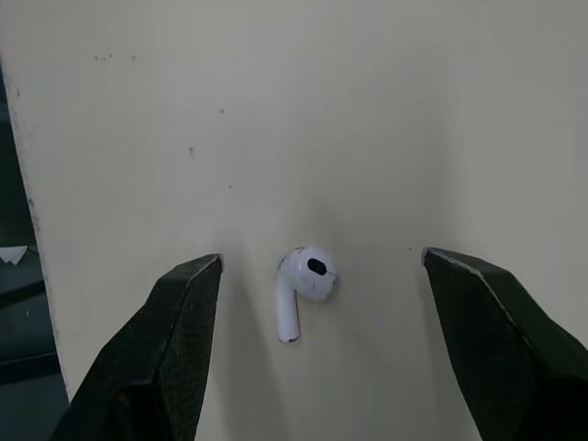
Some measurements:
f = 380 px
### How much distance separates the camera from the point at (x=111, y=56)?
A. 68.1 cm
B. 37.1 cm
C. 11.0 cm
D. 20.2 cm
C

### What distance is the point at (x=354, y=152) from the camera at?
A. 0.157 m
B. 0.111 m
B

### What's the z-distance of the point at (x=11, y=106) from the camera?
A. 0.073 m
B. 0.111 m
B

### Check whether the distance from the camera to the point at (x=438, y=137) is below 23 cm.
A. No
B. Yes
B

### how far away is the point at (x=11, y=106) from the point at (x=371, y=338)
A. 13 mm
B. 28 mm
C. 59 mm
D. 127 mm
D

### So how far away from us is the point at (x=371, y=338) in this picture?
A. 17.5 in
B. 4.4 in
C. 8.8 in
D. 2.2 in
B

